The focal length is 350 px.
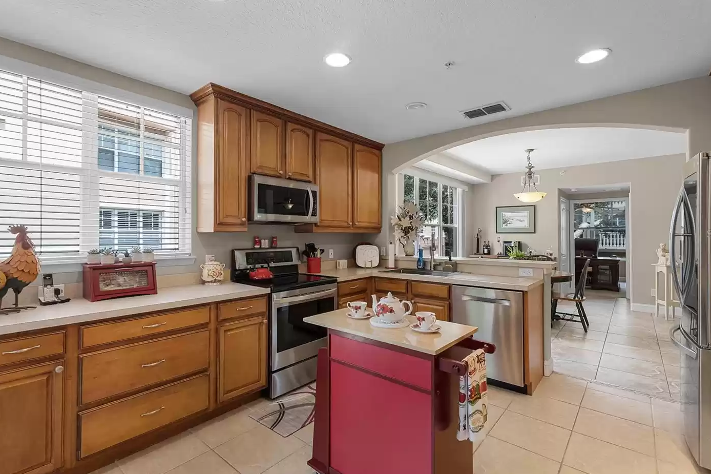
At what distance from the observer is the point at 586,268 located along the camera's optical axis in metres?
5.08

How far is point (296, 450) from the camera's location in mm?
2222

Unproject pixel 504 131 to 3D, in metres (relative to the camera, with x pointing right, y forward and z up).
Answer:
(1.53, 3.68, 1.08)

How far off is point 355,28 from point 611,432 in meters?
3.12

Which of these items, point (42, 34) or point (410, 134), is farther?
point (410, 134)

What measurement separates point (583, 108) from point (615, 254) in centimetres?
793

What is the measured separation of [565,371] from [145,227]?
4048 millimetres

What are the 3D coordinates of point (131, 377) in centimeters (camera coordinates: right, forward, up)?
(-135, 208, -84)

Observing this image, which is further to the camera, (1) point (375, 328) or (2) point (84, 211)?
(2) point (84, 211)

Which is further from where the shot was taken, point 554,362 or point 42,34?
point 554,362

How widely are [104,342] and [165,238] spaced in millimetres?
1091

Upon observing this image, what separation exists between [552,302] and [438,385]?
4.39m

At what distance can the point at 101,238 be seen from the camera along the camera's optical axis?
8.26 feet

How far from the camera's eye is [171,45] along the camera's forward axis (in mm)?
2176

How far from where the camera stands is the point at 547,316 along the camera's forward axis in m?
3.42

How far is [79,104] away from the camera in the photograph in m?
2.40

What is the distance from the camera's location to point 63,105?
233 centimetres

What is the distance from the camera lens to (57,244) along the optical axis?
231 centimetres

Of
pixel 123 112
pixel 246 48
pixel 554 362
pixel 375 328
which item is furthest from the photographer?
pixel 554 362

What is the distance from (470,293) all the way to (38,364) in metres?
3.06

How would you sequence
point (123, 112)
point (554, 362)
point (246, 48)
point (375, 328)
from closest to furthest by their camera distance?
point (375, 328)
point (246, 48)
point (123, 112)
point (554, 362)

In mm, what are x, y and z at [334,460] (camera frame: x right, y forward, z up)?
(-113, 1876, -1180)

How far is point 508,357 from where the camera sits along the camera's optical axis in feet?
10.1
